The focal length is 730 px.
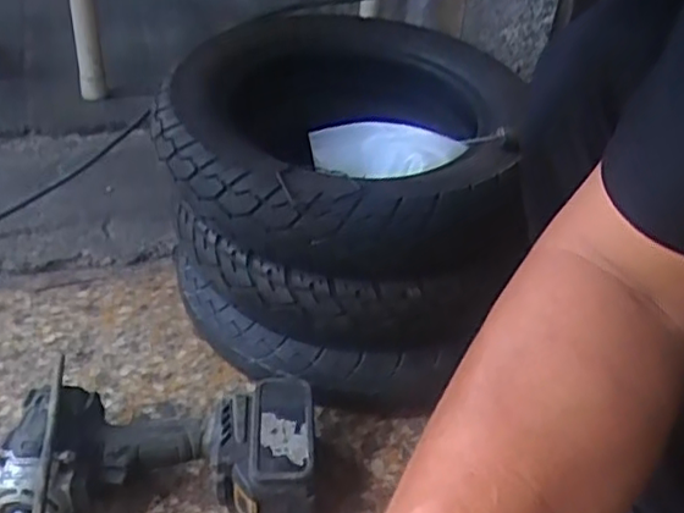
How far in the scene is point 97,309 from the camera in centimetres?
78.1

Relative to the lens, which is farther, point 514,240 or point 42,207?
point 42,207

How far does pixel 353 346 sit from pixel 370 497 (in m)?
0.130

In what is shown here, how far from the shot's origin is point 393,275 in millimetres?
596

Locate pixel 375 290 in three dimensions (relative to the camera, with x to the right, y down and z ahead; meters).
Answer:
(0.028, 0.028, 0.602)

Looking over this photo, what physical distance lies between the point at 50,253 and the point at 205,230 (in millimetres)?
286

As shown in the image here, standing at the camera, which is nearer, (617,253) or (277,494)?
(617,253)

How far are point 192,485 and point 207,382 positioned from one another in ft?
0.376

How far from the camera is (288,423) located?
586mm

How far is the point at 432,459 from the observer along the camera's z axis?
0.942ft

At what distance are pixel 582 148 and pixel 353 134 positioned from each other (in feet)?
1.308

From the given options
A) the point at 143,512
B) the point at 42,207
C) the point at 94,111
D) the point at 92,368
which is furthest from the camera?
the point at 94,111

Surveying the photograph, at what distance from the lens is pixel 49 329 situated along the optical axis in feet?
2.462

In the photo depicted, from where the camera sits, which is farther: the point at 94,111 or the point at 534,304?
the point at 94,111

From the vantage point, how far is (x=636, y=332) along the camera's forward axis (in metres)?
0.304

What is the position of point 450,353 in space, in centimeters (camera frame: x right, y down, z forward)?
(10.0, 9.0, 67.0)

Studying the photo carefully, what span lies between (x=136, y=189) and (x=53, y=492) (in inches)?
16.49

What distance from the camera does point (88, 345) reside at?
73.7cm

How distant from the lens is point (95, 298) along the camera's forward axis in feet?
2.593

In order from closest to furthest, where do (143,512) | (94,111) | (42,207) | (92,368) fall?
(143,512) < (92,368) < (42,207) < (94,111)

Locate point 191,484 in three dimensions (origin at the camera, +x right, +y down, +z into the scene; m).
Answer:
(-0.129, 0.195, 0.620)

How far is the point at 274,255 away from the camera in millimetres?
599

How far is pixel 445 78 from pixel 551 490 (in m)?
0.574
